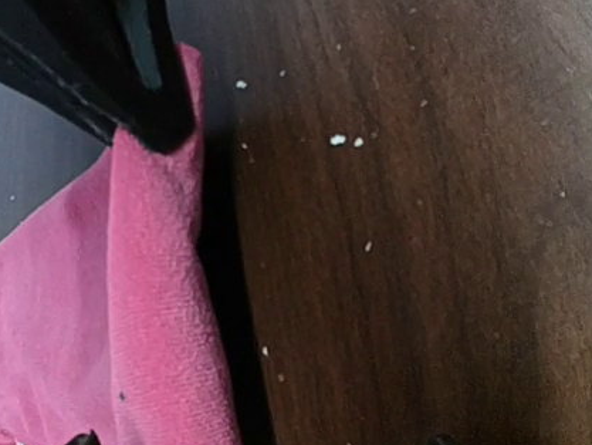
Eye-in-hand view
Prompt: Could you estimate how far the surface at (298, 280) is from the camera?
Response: Around 137 mm

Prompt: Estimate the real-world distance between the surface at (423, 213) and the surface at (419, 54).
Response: Around 43 mm

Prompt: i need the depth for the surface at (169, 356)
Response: Around 105 mm

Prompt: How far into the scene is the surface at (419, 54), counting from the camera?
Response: Around 120 mm

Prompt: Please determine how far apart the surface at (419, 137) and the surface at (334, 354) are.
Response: Around 61 mm

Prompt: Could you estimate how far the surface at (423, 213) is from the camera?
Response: Around 114 mm

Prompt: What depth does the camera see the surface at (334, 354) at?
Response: Around 125 mm

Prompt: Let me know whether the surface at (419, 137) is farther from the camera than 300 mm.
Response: No

